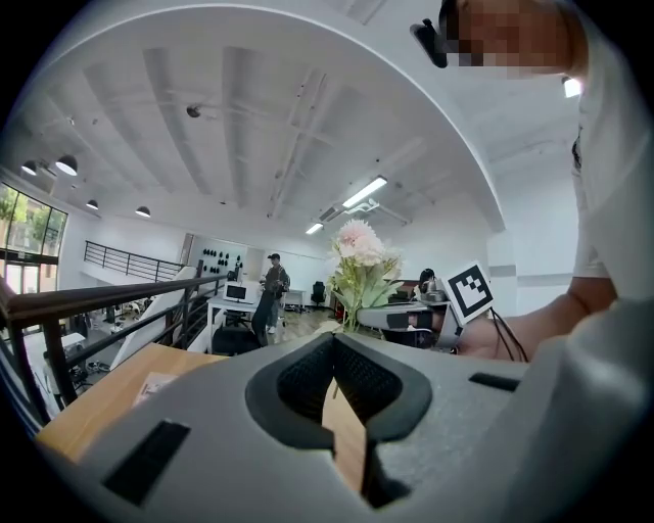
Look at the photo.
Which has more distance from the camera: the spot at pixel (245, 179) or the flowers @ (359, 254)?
The spot at pixel (245, 179)

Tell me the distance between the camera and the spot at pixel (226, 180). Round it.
3.7 metres

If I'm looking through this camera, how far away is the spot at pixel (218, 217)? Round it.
5.0 metres

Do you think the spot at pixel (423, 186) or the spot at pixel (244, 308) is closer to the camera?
The spot at pixel (244, 308)

